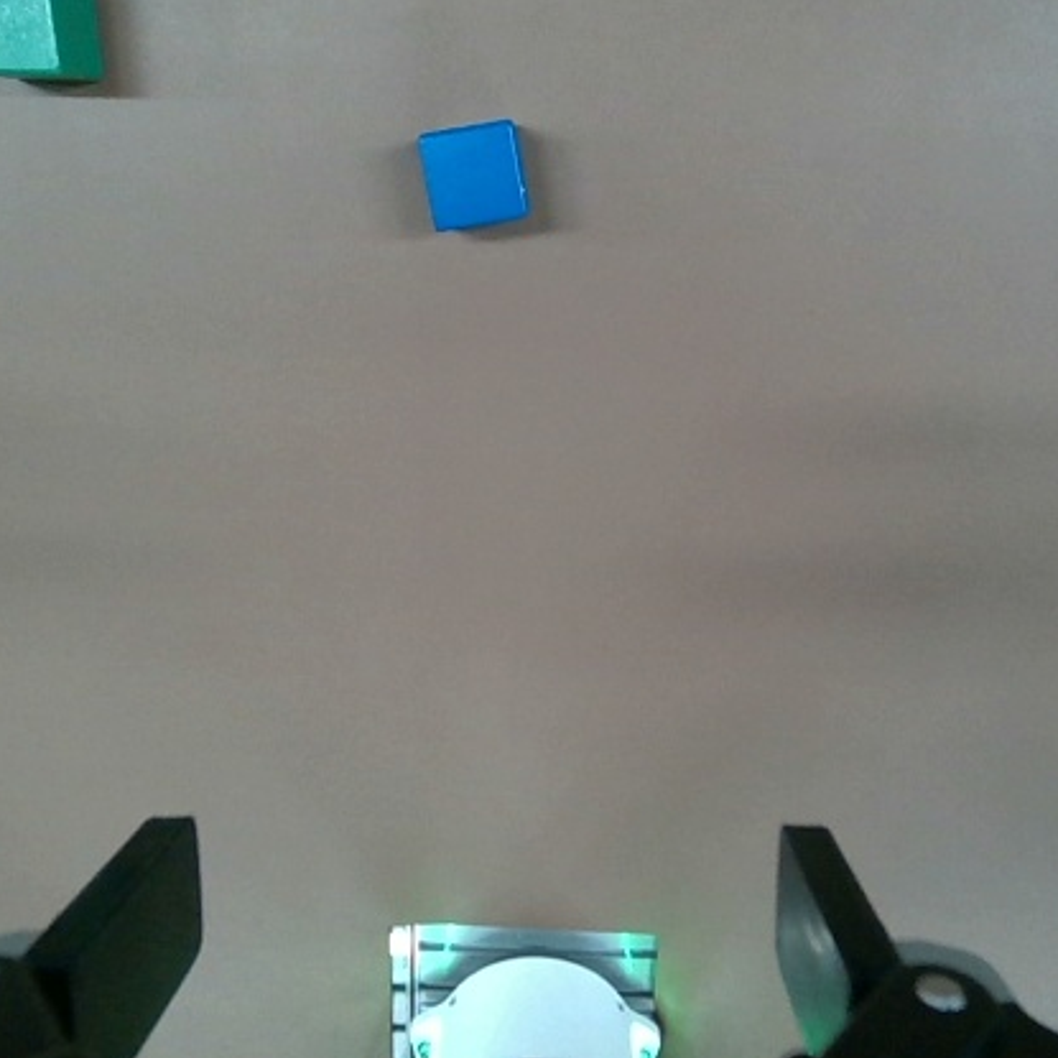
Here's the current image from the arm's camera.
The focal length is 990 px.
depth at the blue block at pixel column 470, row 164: 50.9 cm
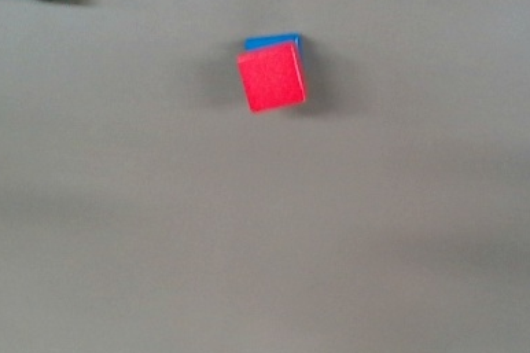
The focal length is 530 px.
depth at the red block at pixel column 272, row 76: 44.2 cm
